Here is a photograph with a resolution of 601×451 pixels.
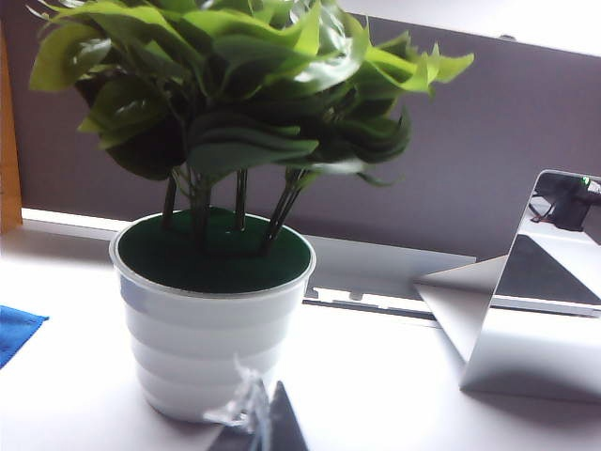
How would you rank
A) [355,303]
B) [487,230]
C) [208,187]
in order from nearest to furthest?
[208,187]
[355,303]
[487,230]

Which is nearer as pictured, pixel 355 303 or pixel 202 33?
pixel 202 33

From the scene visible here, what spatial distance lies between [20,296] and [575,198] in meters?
0.551

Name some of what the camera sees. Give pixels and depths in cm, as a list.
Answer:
- green leafy plant [236,94]: 23.6 cm

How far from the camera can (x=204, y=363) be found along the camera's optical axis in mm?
309

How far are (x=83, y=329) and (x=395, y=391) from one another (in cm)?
31.7

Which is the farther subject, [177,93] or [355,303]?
[355,303]

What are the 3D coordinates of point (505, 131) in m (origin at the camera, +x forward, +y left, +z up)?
(0.576, -0.265, 0.129)

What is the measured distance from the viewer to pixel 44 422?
327 mm

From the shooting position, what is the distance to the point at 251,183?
56.9cm

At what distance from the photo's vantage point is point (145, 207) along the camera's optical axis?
24.48 inches

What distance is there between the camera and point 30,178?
596 mm

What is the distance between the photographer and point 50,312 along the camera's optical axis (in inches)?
17.83

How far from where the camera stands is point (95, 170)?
0.597 metres

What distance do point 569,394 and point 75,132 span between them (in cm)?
65.7

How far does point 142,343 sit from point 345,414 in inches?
7.23

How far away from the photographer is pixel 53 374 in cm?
37.4

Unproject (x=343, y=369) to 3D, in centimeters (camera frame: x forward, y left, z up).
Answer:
(43.0, -3.5, -14.4)
